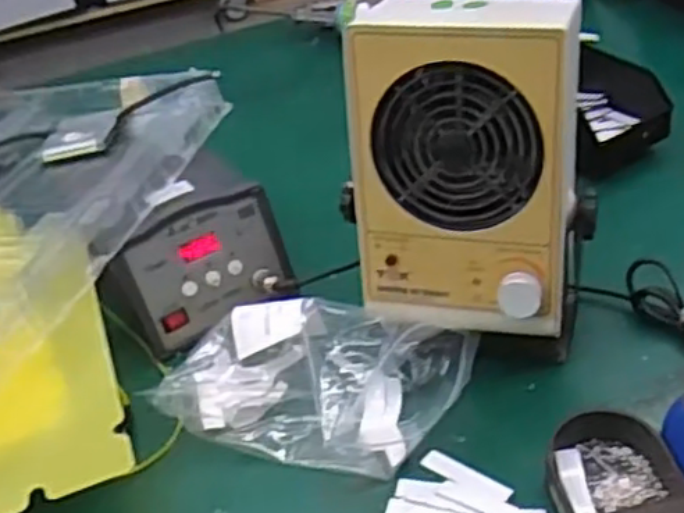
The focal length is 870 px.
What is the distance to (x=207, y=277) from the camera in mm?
693

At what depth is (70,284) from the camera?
59.0 cm

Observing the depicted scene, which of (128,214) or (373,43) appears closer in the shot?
(373,43)

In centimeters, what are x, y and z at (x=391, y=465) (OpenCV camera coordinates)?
(3.3, 13.6, 56.7)

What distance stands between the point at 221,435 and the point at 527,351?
0.225 m

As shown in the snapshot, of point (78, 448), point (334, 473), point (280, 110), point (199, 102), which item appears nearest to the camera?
point (78, 448)

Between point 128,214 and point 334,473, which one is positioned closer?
point 334,473

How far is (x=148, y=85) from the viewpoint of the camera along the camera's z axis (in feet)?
2.604

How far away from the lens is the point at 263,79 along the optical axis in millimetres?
1255

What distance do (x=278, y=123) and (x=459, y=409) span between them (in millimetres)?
751

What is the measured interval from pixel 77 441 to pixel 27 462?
27 millimetres

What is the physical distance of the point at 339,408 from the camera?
56.1 cm

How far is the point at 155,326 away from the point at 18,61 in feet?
7.320

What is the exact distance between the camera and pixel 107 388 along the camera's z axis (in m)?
0.552

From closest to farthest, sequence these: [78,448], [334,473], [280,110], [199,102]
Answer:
[78,448] < [334,473] < [199,102] < [280,110]

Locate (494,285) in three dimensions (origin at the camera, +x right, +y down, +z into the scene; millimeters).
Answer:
(103, 20, 576)

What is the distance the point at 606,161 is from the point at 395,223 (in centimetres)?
28.4

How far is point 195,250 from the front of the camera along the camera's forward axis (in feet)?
2.299

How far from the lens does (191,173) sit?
70.8cm

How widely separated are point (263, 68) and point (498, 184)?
766 millimetres

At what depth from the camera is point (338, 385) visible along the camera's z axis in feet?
1.869

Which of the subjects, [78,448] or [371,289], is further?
[371,289]

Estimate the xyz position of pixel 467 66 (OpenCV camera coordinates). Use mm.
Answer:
(77, -117, 526)
